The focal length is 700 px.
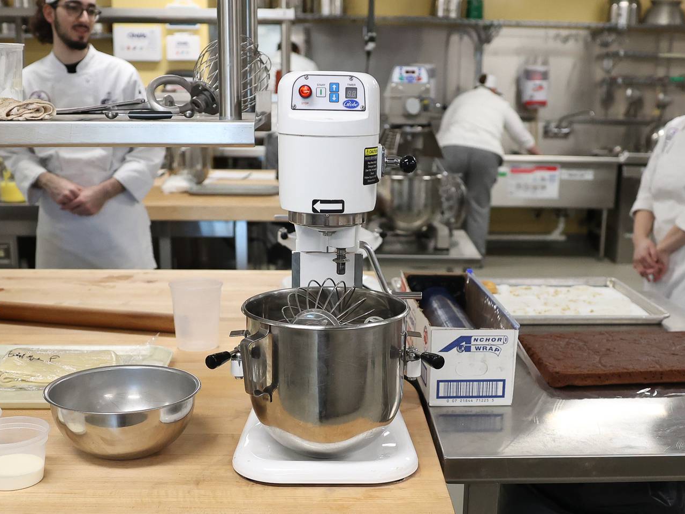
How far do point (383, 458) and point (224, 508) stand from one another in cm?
25

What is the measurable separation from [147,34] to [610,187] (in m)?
4.11

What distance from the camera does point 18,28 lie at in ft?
11.9

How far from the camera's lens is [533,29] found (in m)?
6.59

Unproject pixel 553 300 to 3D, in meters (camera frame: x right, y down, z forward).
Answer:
(0.58, 0.12, 1.93)

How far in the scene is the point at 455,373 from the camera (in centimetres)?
127

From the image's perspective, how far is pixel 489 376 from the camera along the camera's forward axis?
4.18 ft

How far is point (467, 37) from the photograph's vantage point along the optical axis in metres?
6.56

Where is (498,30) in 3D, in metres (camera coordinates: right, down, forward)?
(1.45, -2.10, 6.54)

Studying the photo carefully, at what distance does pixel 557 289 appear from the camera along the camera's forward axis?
2041mm

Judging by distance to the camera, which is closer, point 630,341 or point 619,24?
point 630,341

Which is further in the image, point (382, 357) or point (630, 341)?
point (630, 341)

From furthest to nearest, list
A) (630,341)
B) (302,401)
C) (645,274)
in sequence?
(645,274) → (630,341) → (302,401)

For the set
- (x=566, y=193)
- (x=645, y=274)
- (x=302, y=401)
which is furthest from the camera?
(x=566, y=193)

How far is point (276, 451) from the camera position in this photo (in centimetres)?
106

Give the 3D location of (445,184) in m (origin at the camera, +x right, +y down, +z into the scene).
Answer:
(0.49, -0.34, 3.31)

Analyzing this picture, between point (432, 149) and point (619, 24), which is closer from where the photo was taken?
point (432, 149)

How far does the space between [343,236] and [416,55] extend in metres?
5.70

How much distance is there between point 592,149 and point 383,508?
6.46m

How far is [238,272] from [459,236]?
1573 millimetres

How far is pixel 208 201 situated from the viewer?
3.27 metres

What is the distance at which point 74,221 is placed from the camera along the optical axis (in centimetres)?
285

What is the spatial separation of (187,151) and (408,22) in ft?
11.8
